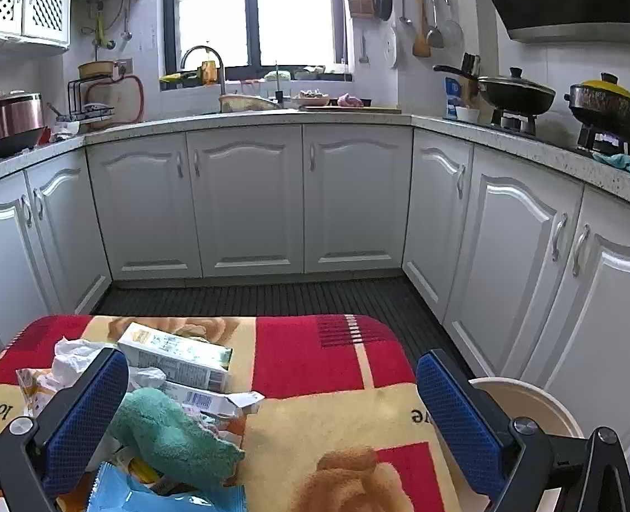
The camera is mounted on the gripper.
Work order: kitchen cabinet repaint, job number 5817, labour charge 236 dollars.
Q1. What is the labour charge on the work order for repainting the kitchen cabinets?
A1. 236 dollars

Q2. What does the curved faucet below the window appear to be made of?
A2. Shiny metal

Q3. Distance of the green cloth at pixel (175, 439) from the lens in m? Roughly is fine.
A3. About 0.2 m.

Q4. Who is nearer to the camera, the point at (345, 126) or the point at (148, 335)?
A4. The point at (148, 335).

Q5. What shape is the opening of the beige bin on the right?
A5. The bin's opening is round.

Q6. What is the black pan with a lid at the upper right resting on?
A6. A stove burner

